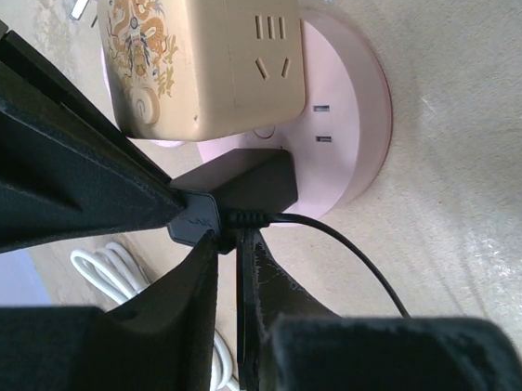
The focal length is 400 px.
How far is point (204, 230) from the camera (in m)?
0.145
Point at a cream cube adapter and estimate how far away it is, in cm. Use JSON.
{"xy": [201, 21], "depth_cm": 11.9}
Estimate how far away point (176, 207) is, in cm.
14.5
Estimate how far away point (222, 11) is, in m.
0.125
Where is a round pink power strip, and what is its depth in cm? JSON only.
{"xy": [337, 136], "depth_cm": 15.9}
